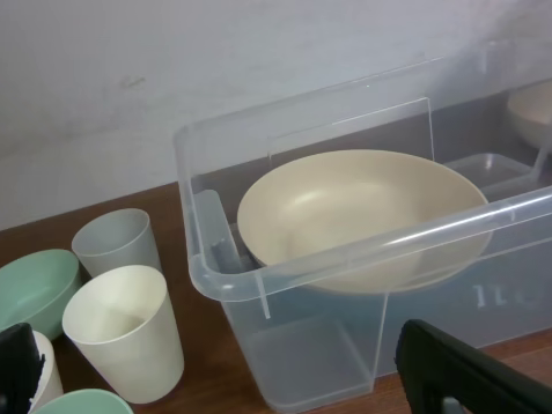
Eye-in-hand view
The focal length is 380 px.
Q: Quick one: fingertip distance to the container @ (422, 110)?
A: approximately 43.4cm
